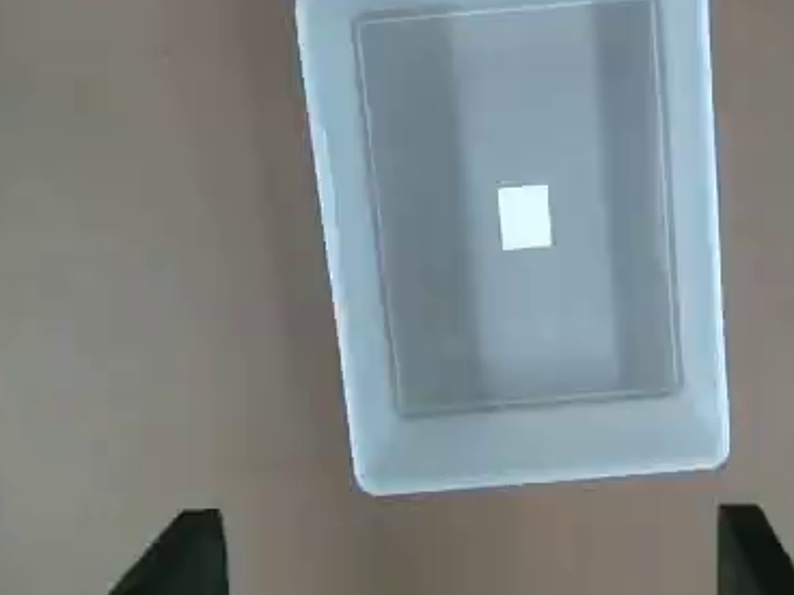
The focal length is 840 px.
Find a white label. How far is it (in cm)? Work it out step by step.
Position in the image: (525, 205)
Edges: (521, 185), (527, 247)
Size in the image = sqrt((527 - 521)**2 + (247 - 185)**2) = 62 px
Physical size ~ 4.6 cm
Distance from the camera = focal length * physical size / size in the image = 840 * 4.6 / 62 = 62.3 cm
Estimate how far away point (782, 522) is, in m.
0.644
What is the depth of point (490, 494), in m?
0.643
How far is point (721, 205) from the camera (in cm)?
60.4
